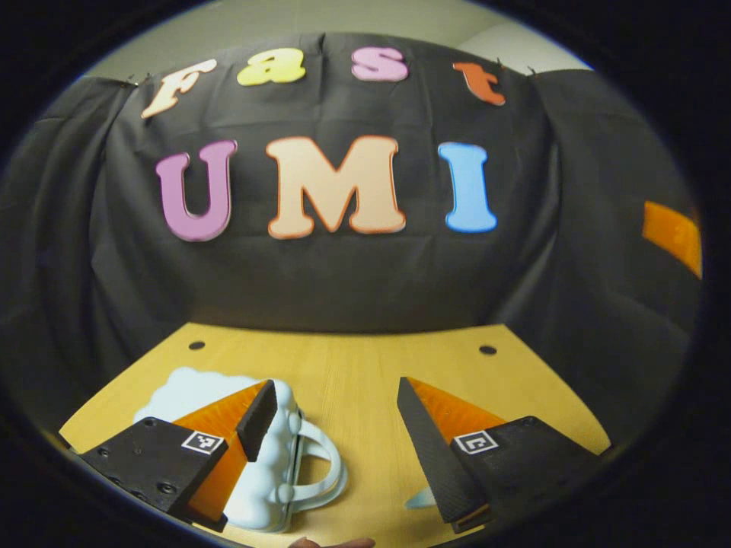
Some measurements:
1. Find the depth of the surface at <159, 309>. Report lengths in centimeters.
61.5cm
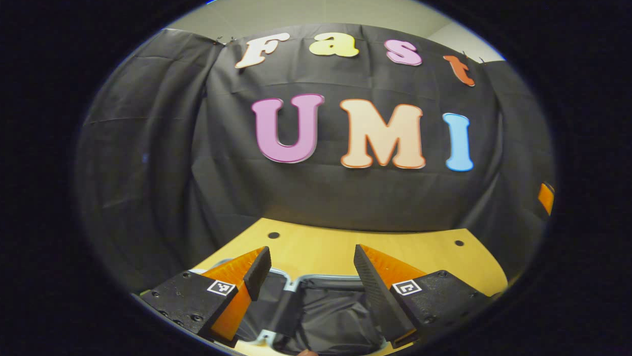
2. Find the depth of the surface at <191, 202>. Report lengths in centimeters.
67.8cm
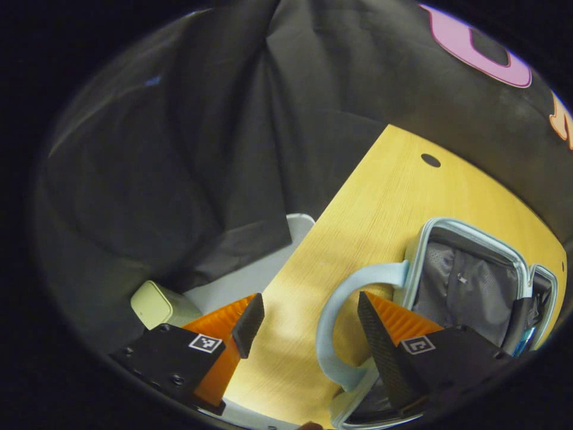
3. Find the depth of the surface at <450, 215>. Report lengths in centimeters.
22.3cm
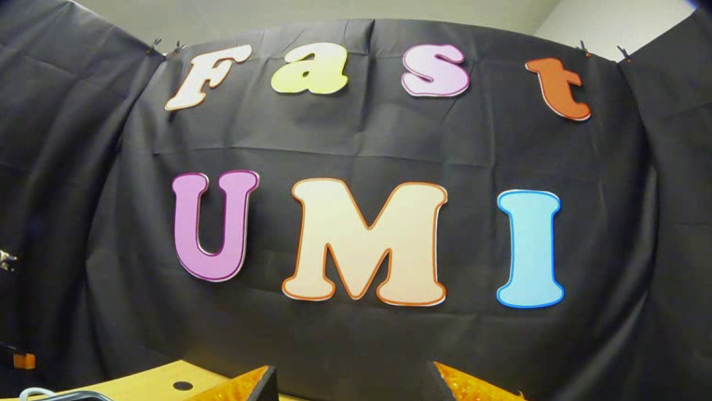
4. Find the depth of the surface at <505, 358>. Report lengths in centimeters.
54.5cm
